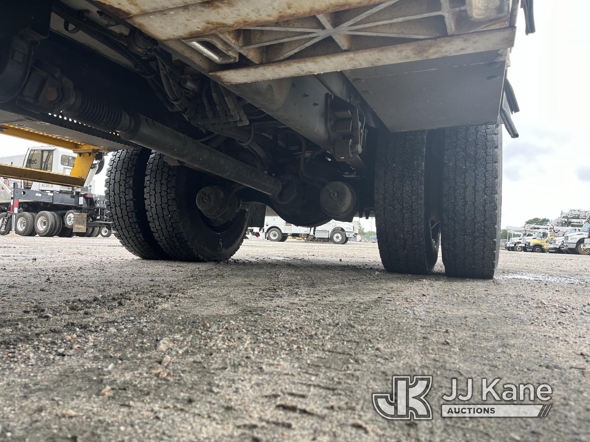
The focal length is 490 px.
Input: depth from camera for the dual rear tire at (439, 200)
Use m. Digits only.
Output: 2.797
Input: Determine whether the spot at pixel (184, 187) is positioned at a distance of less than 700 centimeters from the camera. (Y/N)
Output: Y
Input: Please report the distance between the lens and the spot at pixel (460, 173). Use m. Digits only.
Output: 2.528
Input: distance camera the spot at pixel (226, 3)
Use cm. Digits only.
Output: 135.5
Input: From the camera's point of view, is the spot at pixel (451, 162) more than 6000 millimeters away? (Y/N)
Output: N
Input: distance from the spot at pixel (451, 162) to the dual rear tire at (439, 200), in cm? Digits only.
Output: 31.1
